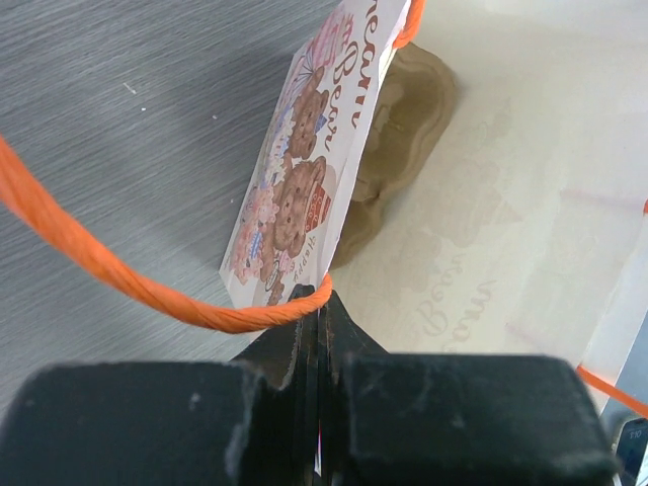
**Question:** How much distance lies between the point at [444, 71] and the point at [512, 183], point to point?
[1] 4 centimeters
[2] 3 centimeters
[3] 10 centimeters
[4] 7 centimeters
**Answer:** [3]

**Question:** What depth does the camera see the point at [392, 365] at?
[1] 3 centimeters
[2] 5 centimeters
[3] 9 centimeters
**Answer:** [1]

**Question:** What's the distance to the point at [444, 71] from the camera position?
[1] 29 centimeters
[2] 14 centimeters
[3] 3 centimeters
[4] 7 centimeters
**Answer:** [1]

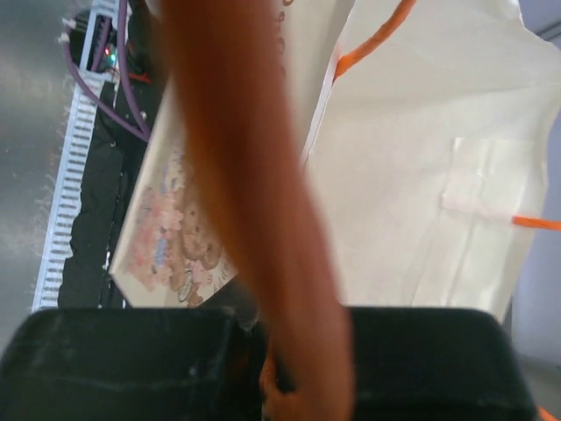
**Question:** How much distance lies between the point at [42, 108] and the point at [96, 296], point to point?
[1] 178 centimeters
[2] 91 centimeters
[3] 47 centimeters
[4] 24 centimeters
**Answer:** [4]

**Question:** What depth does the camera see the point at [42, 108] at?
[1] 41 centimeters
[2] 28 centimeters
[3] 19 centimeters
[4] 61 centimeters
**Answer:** [1]

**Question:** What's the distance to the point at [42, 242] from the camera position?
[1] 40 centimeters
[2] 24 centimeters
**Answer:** [1]

